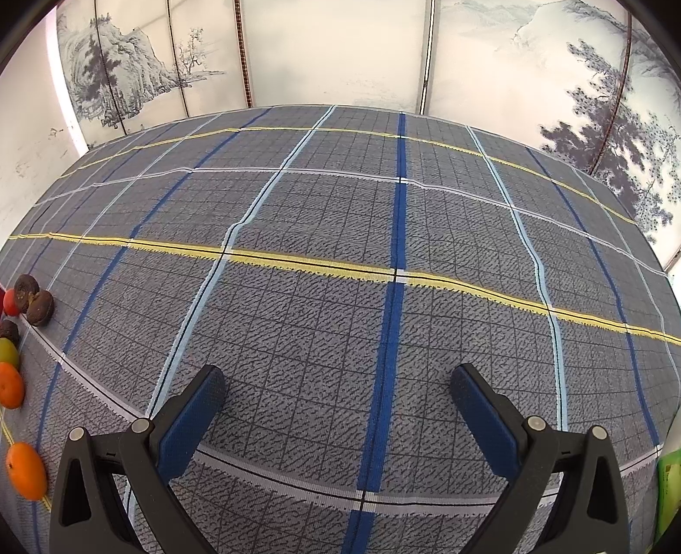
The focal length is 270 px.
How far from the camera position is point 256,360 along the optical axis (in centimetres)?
11.5

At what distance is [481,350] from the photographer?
0.117 meters

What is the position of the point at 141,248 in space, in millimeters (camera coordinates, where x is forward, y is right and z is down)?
(164, -154, -24)

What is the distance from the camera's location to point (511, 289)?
141mm

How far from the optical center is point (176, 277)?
146 millimetres

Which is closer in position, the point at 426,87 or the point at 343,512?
the point at 343,512

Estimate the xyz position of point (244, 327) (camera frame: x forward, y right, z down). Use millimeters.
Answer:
(126, -48, 25)

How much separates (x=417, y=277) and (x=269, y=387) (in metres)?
0.097

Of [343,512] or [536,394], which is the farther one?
[536,394]

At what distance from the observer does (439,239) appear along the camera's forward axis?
16.6 cm

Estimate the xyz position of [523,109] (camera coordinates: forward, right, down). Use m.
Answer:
(0.442, 0.447, -0.419)

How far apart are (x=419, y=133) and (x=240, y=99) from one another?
26.97 inches

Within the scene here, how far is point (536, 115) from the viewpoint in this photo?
0.432m

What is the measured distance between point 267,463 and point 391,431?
0.173 ft

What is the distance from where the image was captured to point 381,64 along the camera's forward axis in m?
0.513

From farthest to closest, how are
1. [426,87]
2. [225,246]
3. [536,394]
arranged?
[426,87] > [225,246] > [536,394]

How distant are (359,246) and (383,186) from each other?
0.073 m

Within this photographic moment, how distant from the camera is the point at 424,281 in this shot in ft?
0.473

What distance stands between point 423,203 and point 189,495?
229mm

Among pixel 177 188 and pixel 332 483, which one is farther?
pixel 177 188

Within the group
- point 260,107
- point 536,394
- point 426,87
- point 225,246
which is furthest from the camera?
point 426,87

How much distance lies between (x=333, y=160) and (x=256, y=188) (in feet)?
0.252

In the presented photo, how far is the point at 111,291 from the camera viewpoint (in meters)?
0.139
